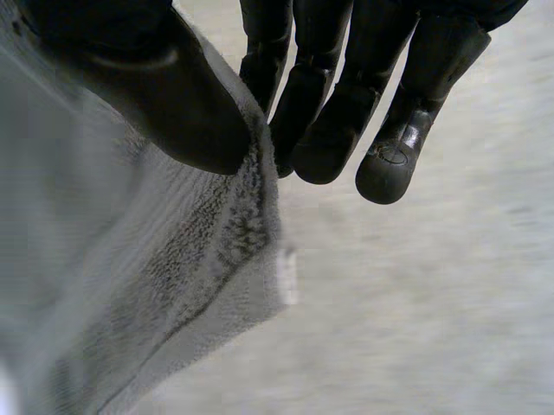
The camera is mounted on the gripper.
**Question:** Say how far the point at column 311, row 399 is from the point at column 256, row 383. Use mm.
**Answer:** 86 millimetres.

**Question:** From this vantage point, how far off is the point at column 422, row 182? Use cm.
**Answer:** 56.9 centimetres.

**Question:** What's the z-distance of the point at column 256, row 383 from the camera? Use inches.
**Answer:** 20.2 inches.

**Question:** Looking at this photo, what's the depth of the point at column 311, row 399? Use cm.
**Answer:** 51.1 centimetres.

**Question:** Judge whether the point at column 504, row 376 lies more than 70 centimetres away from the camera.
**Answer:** No.

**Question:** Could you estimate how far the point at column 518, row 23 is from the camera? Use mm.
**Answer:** 595 millimetres.

